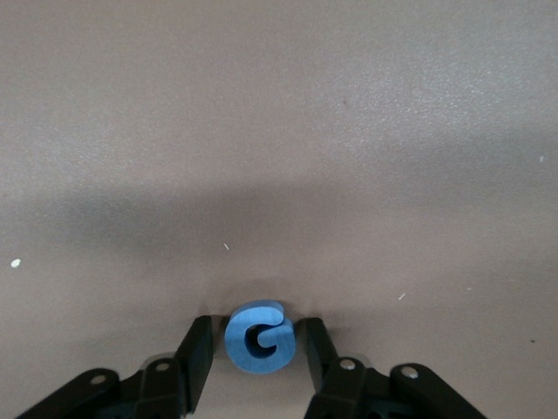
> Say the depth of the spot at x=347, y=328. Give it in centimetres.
15.4
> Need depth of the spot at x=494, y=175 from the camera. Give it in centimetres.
14.2
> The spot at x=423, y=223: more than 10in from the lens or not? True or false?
false
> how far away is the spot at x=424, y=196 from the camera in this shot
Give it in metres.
0.144
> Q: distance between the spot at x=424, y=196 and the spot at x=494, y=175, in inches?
1.2
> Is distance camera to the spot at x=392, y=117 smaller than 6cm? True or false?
false
